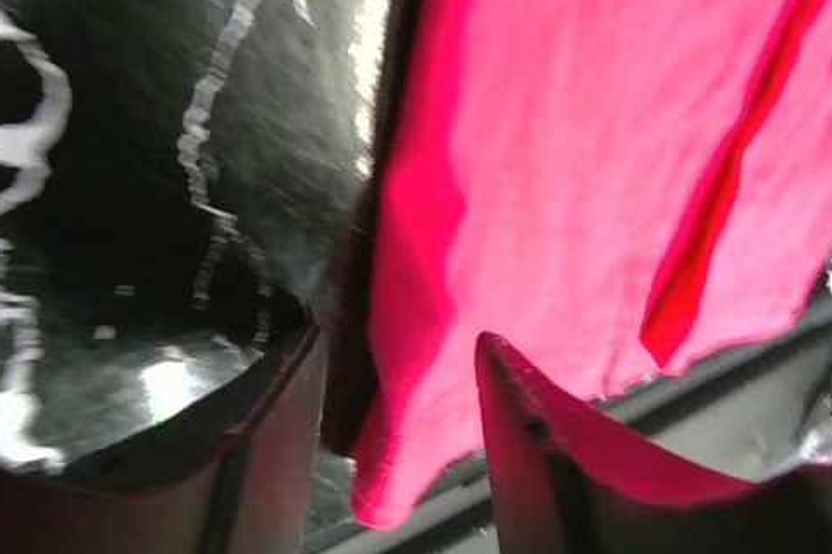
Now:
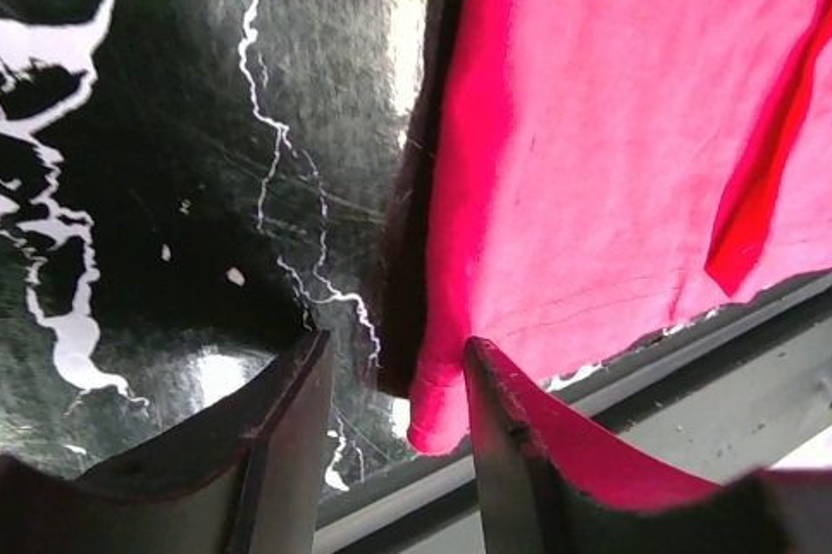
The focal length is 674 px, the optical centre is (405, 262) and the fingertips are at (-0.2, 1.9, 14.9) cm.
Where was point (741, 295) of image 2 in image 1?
[673, 364]
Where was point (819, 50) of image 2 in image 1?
[745, 144]
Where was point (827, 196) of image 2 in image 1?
[755, 273]
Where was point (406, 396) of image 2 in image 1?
[351, 457]
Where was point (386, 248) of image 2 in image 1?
[326, 325]
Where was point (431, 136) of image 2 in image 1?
[372, 222]
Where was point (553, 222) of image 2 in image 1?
[491, 301]
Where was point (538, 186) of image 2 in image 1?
[476, 268]
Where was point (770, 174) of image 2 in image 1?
[701, 254]
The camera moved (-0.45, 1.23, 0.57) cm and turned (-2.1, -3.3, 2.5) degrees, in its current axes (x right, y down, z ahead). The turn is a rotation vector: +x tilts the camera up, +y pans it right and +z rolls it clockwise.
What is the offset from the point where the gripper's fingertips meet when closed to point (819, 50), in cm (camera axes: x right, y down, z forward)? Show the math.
Match in image 1: (745, 144)
Lens distortion: small
With the camera's turn undone = (745, 144) rotated by (2.1, 3.3, -2.5) degrees = (792, 98)
Shift in y = 98 - 50 = 48 px
Pixels from centre = 98 - 262 = -164 px
Depth = (focal length × move down - pixels from centre × move ahead) / shift = (674 × 1.23 - (-164) × 0.57) / 48 = (829.02 - (-93.48)) / 48 = 922.5 / 48 = 19.2 cm
Right of the camera = (x - centre x) × depth / focal length = (819 - 405) × 19.2 / 674 = 11.8 cm
Down from the camera = (y - centre y) × depth / focal length = (50 - 262) × 19.2 / 674 = -6.0 cm
Offset = (right, down, depth) - fingertips = (11.8, -6.0, 19.2) - (-0.2, 1.9, 14.9) = (12.0, -7.9, 4.3) cm
If I closed now, would that point be between the fingertips? no
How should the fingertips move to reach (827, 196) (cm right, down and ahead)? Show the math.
Match in image 1: (755, 273)
Lens distortion: small
With the camera's turn undone = (755, 273) rotated by (2.1, 3.3, -2.5) degrees = (806, 232)
Shift in y = 232 - 196 = 36 px
Pixels from centre = 232 - 262 = -30 px
Depth = (focal length × move down - pixels from centre × move ahead) / shift = (674 × 1.23 - (-30) × 0.57) / 36 = (829.02 - (-17.1)) / 36 = 846.12 / 36 = 23.5 cm
Right of the camera ≈ 14.9 cm
Down from the camera ≈ -2.3 cm
Offset = (right, down, depth) - fingertips = (14.9, -2.3, 23.5) - (-0.2, 1.9, 14.9) = (15.1, -4.2, 8.6) cm
If I closed now, would that point be between the fingertips? no
